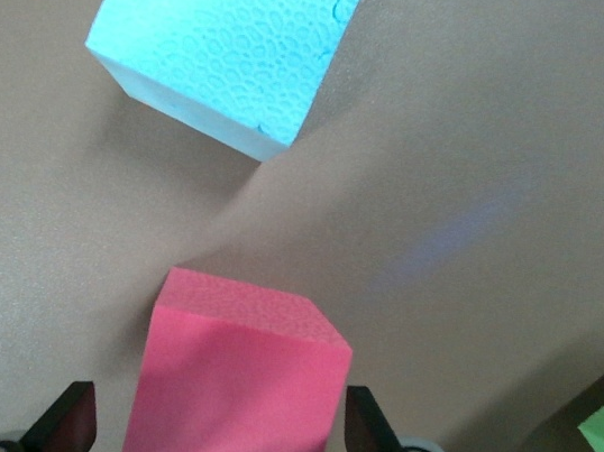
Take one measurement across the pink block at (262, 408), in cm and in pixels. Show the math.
Actual size ~ 5.7 cm
Opposite edges: (139, 381), (331, 424)
Size in the image = sqrt((331 - 139)**2 + (424 - 381)**2) = 197 px
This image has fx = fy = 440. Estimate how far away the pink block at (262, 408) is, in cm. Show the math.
Depth = focal length * actual size / size in the image = 440 * 5.7 / 197 = 12.7 cm
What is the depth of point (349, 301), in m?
0.184
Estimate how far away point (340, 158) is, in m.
0.176
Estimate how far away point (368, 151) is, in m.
0.177
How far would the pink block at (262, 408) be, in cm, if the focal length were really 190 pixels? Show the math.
Depth = focal length * actual size / size in the image = 190 * 5.7 / 197 = 5.5 cm
